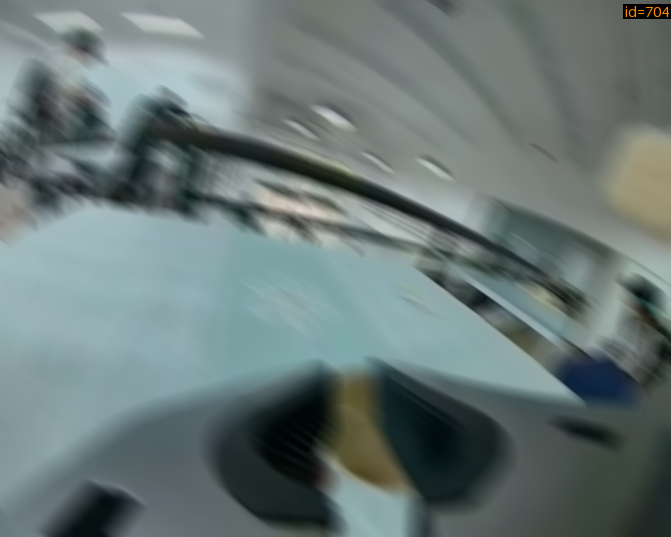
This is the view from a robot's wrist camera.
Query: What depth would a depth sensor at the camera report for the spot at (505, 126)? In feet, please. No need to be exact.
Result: 11 feet or so.
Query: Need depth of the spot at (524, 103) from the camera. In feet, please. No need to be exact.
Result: It's 7 feet away.
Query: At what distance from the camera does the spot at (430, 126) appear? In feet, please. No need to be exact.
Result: I'd say 16 feet.
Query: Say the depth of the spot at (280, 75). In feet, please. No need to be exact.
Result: Around 14 feet.
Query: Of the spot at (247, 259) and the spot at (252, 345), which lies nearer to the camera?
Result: The spot at (252, 345) is closest.
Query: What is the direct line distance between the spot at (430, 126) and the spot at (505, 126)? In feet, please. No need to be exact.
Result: Approximately 7 feet.
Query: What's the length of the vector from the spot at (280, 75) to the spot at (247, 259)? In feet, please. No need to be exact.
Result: I'd say 21 feet.
